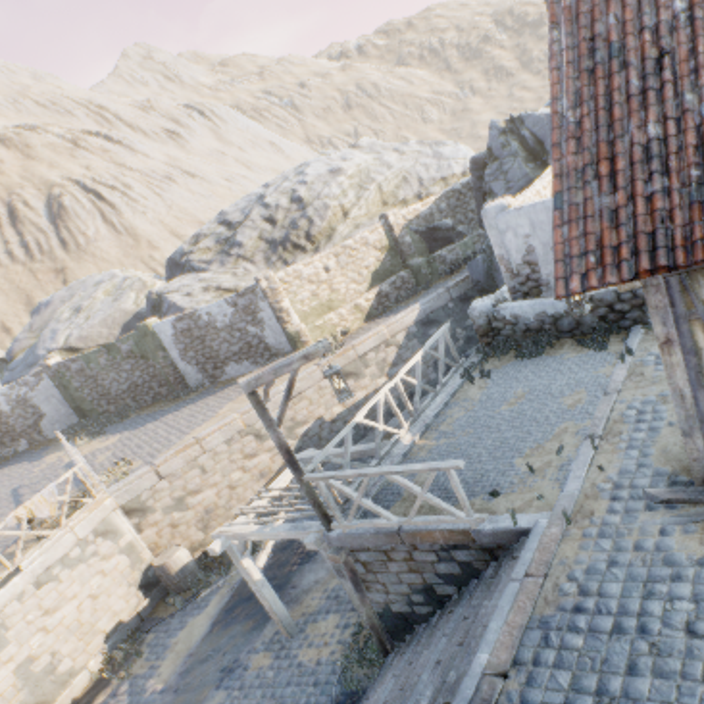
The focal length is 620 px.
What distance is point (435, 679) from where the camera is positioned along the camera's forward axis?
7.22 meters

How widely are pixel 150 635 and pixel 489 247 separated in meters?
16.7

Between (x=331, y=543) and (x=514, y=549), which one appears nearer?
(x=514, y=549)

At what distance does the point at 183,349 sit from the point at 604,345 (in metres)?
18.6

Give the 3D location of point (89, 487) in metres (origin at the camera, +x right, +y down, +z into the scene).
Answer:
(-7.12, 3.88, 18.09)

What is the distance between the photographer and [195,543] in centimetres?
1937

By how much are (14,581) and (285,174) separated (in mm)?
27941

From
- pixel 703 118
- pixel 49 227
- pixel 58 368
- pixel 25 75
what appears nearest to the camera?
pixel 703 118

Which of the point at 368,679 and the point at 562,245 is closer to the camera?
the point at 562,245

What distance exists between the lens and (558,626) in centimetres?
615

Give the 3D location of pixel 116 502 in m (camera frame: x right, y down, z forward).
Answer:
(-6.54, 4.40, 18.34)

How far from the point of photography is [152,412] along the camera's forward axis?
26.6 meters

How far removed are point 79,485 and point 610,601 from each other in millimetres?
18775

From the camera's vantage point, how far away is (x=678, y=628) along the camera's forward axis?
17.7 ft

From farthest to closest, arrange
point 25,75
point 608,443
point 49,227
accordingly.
1. point 25,75
2. point 49,227
3. point 608,443

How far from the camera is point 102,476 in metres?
20.0

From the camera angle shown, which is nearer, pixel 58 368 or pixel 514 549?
pixel 514 549

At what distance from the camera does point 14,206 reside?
60.1 m

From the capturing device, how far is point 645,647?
5368mm

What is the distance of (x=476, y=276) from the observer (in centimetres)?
2325

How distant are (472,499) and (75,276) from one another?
51435 millimetres

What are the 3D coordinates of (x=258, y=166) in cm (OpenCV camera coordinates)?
(-1095, -2298, 8526)

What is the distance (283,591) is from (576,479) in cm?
984
